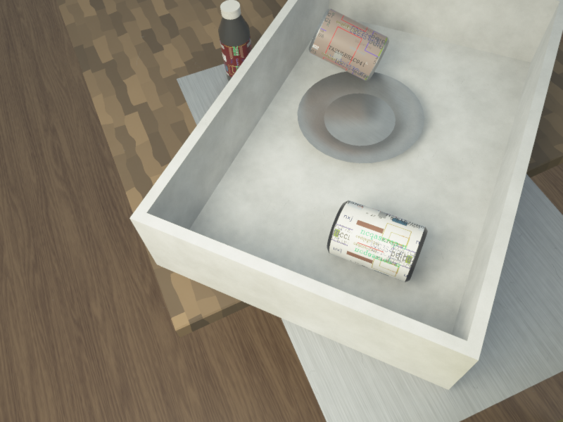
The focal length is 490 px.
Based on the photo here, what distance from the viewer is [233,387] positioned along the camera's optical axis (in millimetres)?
1488

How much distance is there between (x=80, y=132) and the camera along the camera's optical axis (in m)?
2.08

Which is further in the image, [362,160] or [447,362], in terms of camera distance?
[362,160]

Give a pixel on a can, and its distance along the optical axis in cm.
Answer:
[376,240], 59.4 cm

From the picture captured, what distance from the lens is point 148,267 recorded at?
1.72 meters

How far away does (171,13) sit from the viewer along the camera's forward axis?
0.97 meters

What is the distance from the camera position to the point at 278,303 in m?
0.58

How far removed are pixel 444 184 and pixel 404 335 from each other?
0.975ft

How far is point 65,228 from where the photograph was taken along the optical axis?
1.82m

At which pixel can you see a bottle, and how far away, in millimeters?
(233, 37), 772 millimeters

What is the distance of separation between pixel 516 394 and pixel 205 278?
120.9 cm

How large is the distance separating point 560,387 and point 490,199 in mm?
1052

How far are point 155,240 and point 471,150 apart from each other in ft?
1.59

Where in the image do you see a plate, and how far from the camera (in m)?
(360, 117), 0.789 m

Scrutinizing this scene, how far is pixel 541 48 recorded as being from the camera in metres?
0.76

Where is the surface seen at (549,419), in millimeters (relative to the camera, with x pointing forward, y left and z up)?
(1397, -761, -591)

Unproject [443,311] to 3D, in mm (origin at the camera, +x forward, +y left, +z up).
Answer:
(614, -202, -125)

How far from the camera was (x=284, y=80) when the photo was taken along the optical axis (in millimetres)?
847

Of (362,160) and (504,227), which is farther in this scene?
(362,160)

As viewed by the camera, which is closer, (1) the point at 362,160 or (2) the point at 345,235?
(2) the point at 345,235
